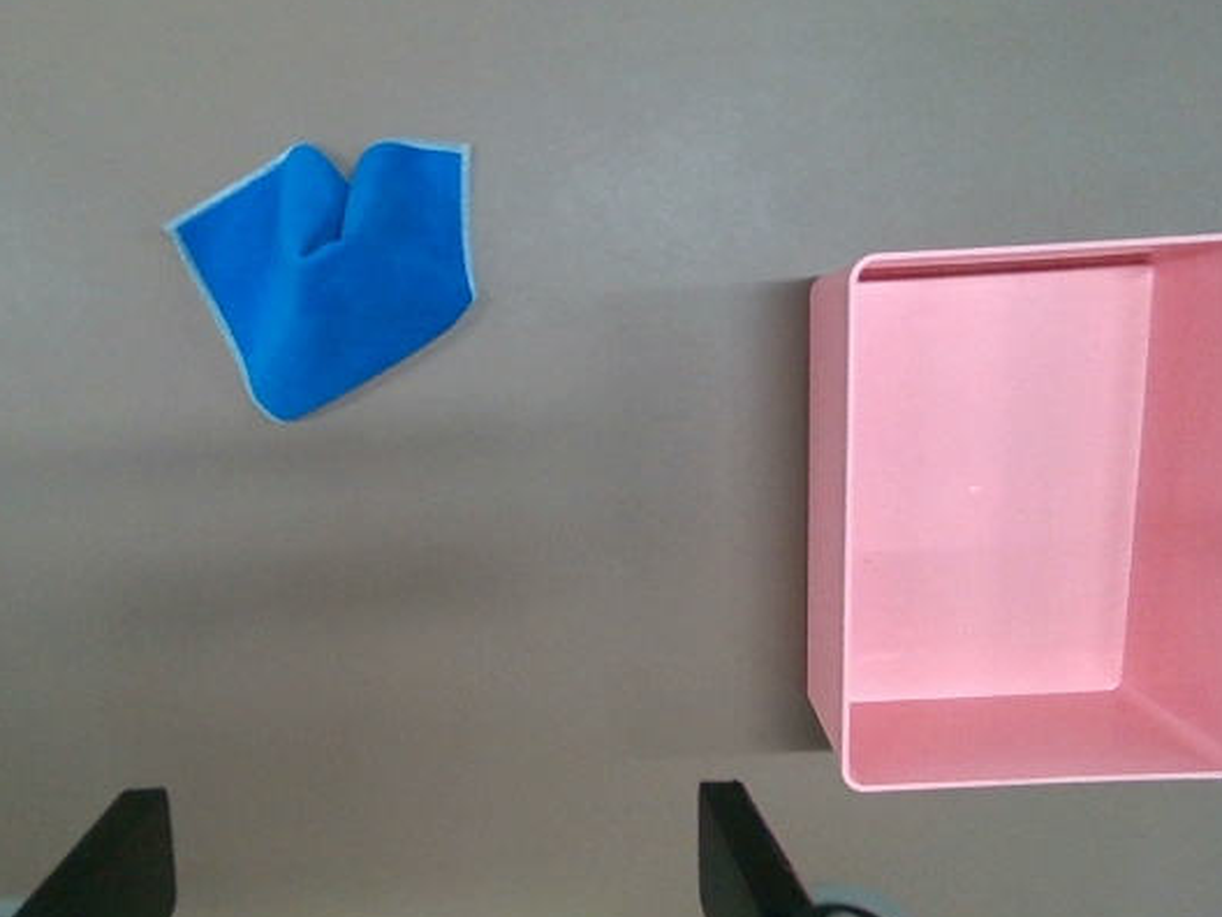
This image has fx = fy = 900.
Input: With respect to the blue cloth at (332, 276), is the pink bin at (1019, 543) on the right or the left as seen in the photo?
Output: Right.
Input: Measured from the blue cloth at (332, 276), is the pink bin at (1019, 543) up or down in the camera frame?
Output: Down.
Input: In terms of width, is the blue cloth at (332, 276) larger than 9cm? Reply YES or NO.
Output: YES.
